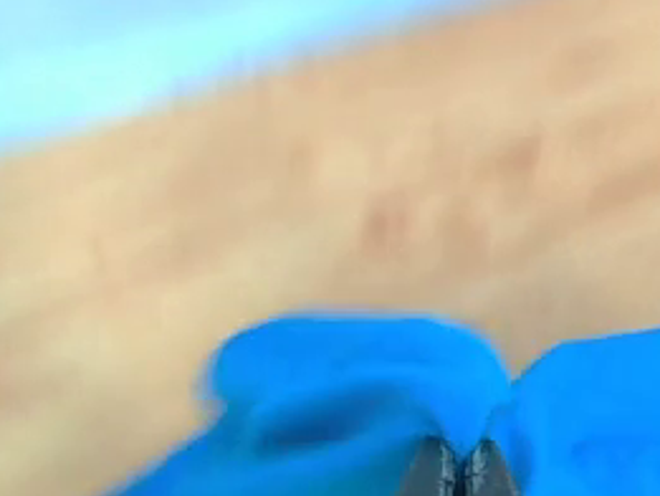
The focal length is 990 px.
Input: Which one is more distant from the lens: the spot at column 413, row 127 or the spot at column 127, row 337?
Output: The spot at column 413, row 127.
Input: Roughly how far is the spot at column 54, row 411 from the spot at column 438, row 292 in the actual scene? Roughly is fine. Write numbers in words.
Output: Twenty-five centimetres.
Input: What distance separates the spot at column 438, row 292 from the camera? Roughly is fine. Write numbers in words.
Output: Sixty-six centimetres.
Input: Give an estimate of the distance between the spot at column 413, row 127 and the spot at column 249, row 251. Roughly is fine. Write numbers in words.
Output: Sixteen centimetres.
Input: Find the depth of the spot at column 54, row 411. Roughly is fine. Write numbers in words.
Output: Sixty centimetres.
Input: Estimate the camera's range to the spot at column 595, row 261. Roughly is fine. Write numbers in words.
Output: Sixty-nine centimetres.
